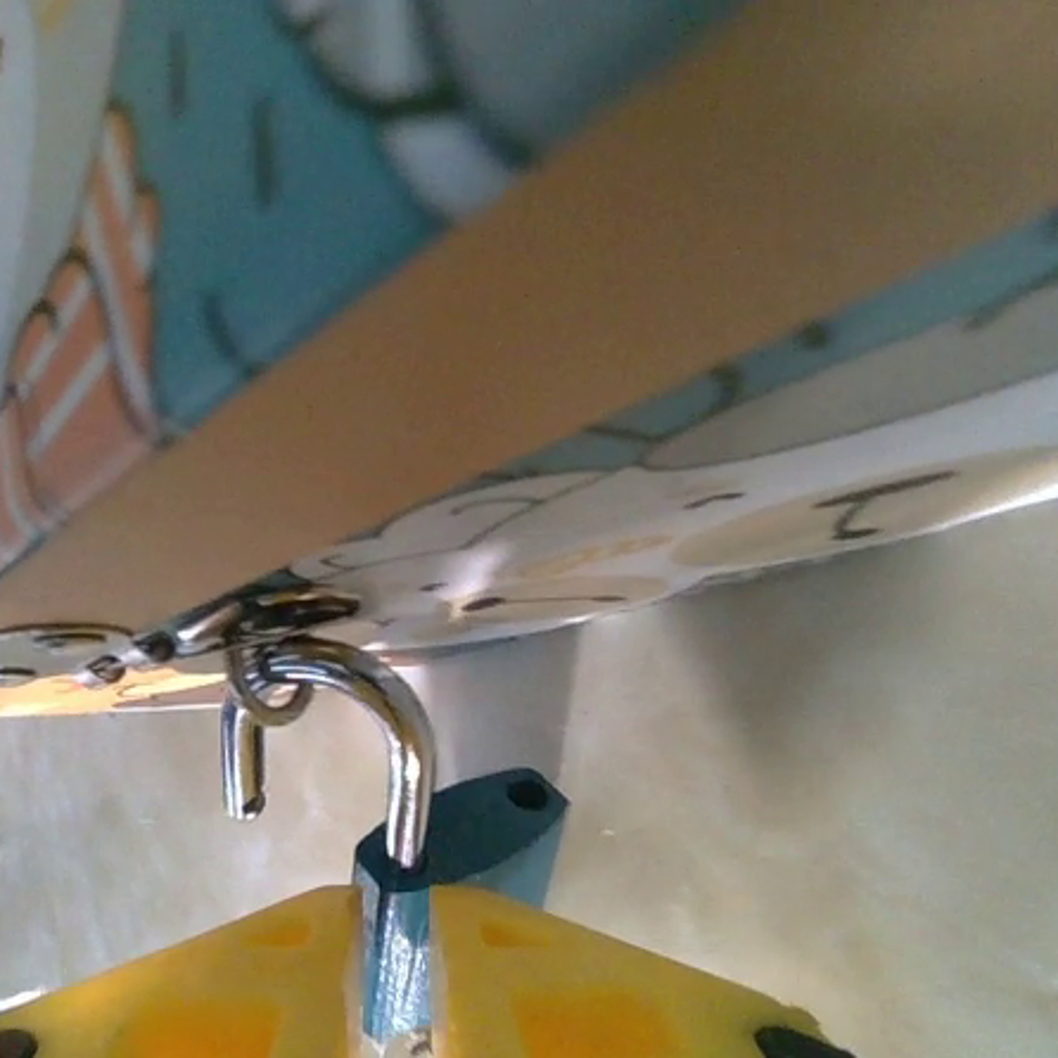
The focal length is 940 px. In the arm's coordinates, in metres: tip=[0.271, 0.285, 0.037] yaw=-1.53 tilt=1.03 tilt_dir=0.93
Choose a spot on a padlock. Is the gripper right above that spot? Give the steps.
Padlock: pixel (494, 824)
Going straight down, the gripper lands at: (402, 931)
Gap right in the image ≈ 0.000 m
Gap up in the image ≈ 0.010 m
Image right, in the arm's axes = (cos(yaw), sin(yaw)) = (cos(-1.53), sin(-1.53)) = (0.041, -0.999)
Image up, in the arm's axes = (-sin(yaw), cos(yaw)) = (0.999, 0.041)
Move = gap right * image right + gap up * image up = 0.000 * (0.041, -0.999) + 0.010 * (0.999, 0.041) = (0.010, 0.000) m
Goal = tip + move = (0.271, 0.285) + (0.010, 0.000) = (0.281, 0.285) m
Length of the move = sqrt(0.010^2 + 0.000^2) = 0.010 m
Lined up (within 0.02 m)? 0.010 < 0.02, so yes
